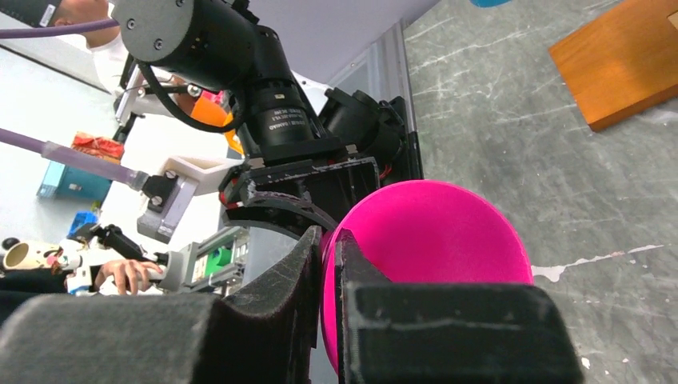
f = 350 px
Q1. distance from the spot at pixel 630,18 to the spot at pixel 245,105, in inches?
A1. I get 15.3 in.

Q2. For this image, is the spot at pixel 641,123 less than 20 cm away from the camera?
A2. Nope

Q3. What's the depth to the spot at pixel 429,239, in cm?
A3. 15.5 cm from the camera.

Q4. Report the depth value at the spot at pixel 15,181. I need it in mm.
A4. Looks like 2205 mm.

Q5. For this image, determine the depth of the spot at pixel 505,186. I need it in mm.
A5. Roughly 405 mm from the viewpoint.

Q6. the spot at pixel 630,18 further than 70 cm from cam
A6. Nope

